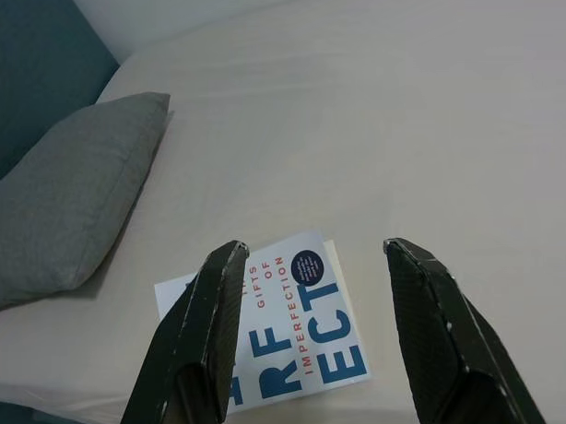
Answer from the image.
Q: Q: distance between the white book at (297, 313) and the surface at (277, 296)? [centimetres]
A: ~2.7 centimetres
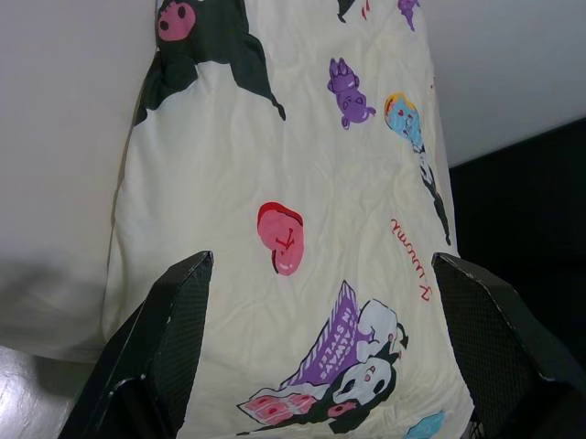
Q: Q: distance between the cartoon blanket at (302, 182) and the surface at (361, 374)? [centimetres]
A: ~24.5 centimetres
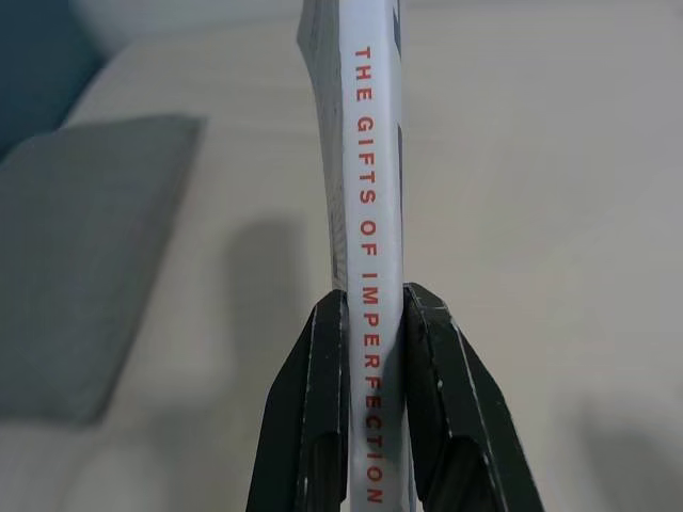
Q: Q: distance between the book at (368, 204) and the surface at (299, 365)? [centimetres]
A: ~3.7 centimetres
